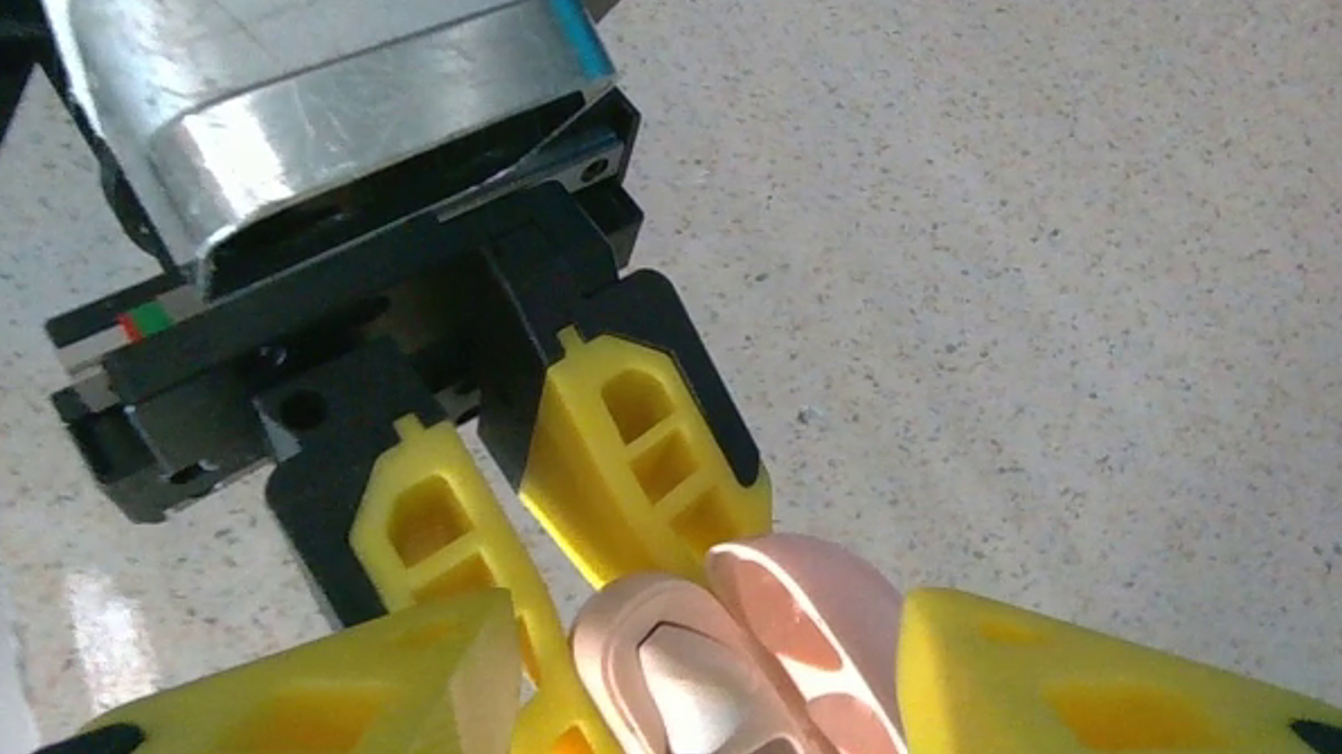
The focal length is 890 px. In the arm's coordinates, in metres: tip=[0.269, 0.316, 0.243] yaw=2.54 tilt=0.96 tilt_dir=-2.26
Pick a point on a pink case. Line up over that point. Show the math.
Pink case: at (744, 694)
Spot straight below the gripper: (681, 660)
Offset right in the image ≈ 0.009 m
Offset up in the image ≈ -0.003 m
Image right, in the arm's axes = (cos(yaw), sin(yaw)) = (cos(2.54), sin(2.54)) = (-0.824, 0.566)
Image up, in the arm's axes = (-sin(yaw), cos(yaw)) = (-0.566, -0.824)
Move = offset right * image right + offset up * image up = 0.009 * (-0.824, 0.566) + (-0.003) * (-0.566, -0.824) = (-0.006, 0.008) m
Goal = tip + move = (0.269, 0.316) + (-0.006, 0.008) = (0.263, 0.324) m
Length of the move = sqrt((-0.006)^2 + 0.008^2) = 0.010 m
Lined up before the move (within 0.02 m)? 0.010 < 0.02, so yes
